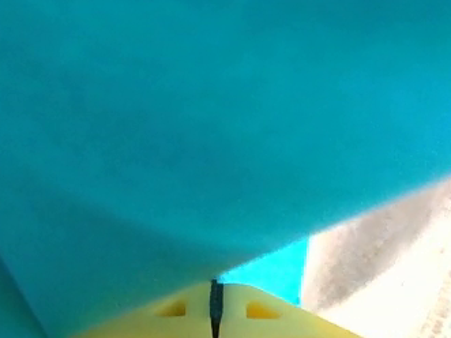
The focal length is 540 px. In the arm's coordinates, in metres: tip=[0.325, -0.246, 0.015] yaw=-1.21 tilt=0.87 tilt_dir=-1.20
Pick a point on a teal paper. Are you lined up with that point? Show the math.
Teal paper: pixel (120, 132)
Spot straight below the gripper: (198, 301)
Offset right in the picture ≈ -0.015 m
Offset up in the picture ≈ 0.040 m
Picture right, in the arm's axes = (cos(yaw), sin(yaw)) = (cos(-1.21), sin(-1.21)) = (0.353, -0.936)
Picture up, in the arm's axes = (-sin(yaw), cos(yaw)) = (0.936, 0.353)
Move = offset right × picture right + offset up × picture up = -0.015 × (0.353, -0.936) + 0.040 × (0.936, 0.353) = (0.032, 0.028) m
Target = tip + move = (0.325, -0.246) + (0.032, 0.028) = (0.357, -0.218) m
Length of the move = √(0.032² + 0.028²) = 0.043 m
Lined up (within 0.02 m)? 0.043 ≥ 0.02, so no
